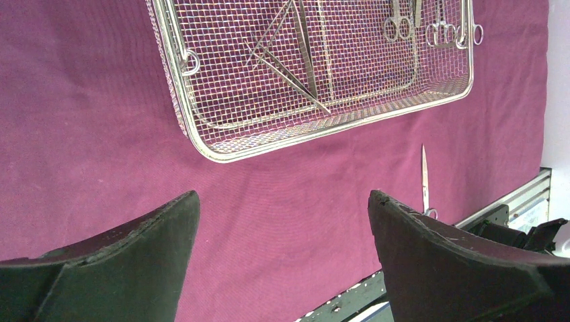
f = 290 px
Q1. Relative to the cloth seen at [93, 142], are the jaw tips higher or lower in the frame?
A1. lower

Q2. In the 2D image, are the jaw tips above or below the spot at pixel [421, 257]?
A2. above

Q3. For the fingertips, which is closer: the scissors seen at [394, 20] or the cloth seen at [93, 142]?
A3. the cloth

